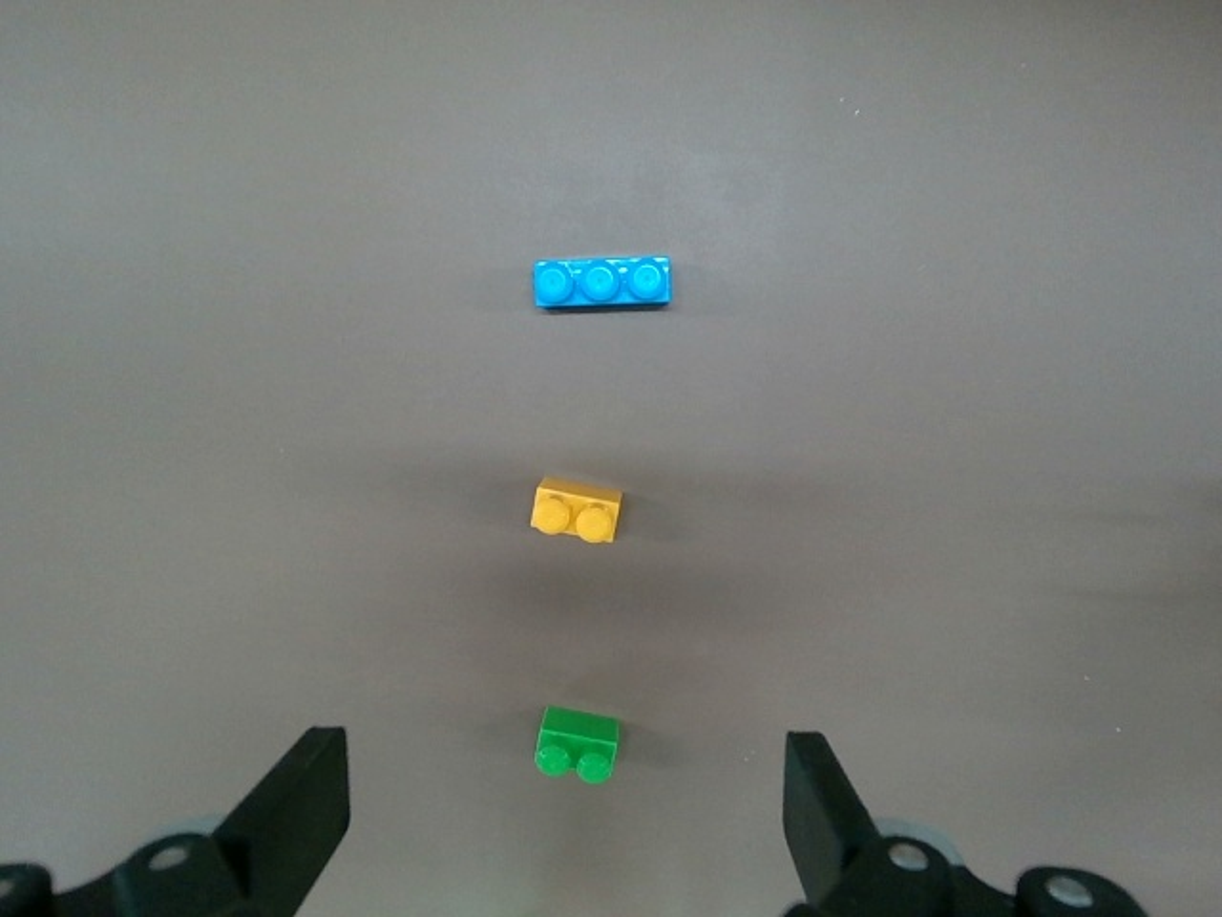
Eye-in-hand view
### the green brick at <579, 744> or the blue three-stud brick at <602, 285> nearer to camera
the blue three-stud brick

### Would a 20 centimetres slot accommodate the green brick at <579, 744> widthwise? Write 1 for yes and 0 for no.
1

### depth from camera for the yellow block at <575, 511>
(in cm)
54.6 centimetres

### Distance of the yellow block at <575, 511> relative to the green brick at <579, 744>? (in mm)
188 millimetres

